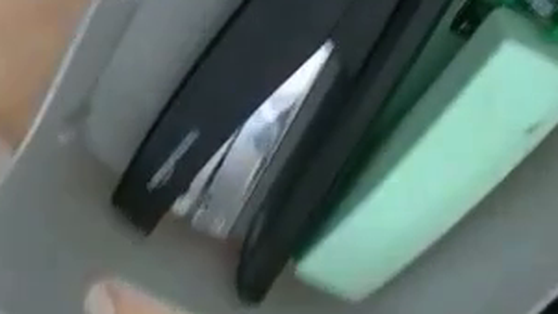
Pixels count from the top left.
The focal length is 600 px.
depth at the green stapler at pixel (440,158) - 6.4 inches.
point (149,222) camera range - 8.0 inches.
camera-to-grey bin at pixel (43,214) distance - 7.2 inches.
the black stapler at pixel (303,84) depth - 7.0 inches.
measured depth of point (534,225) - 6.3 inches.
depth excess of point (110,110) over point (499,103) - 2.7 inches.
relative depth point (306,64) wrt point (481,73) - 1.1 inches.
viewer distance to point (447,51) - 6.4 inches.
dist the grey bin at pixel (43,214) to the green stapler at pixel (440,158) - 4.6 inches.
